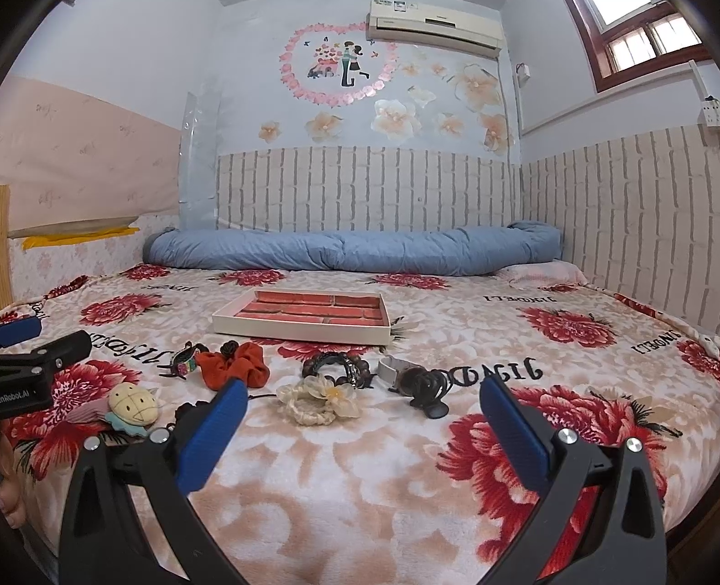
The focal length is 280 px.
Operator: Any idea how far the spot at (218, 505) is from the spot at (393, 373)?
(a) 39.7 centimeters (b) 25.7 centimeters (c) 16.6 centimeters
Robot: (b)
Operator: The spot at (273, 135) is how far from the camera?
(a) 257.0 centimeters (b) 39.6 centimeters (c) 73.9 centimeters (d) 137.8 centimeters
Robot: (d)
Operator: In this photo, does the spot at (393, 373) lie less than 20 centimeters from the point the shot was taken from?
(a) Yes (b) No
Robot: (b)
